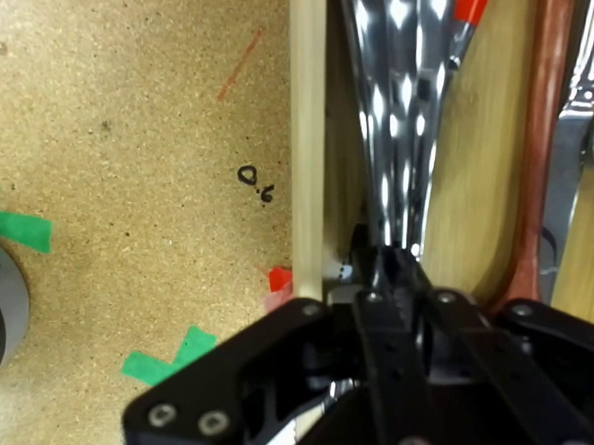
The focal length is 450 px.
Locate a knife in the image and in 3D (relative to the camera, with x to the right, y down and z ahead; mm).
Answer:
(564, 167), at (97, -20, 164)

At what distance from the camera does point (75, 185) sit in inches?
11.48

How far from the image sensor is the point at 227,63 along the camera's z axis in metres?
0.27

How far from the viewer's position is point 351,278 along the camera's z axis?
0.538 ft

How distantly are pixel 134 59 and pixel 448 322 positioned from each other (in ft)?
0.79

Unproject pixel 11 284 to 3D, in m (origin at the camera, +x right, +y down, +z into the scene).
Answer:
(-0.176, 0.039, 0.283)

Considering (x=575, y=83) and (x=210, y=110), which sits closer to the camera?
(x=575, y=83)

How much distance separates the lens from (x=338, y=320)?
0.12 m

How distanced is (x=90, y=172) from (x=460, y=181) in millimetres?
226

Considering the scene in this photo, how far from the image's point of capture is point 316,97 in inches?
5.43

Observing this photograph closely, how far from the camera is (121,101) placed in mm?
278

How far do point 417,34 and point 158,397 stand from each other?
0.13m

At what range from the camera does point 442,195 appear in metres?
0.17

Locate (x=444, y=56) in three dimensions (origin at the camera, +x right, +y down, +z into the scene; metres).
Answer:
(0.048, -0.054, 0.148)

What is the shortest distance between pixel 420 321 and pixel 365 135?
0.06m

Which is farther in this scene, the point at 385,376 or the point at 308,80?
the point at 308,80

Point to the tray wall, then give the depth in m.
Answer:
(307, 143), 0.143 m

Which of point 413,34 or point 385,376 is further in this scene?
point 413,34

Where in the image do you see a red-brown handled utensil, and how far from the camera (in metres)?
(536, 154), 0.163 metres

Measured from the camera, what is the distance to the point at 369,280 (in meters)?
0.14
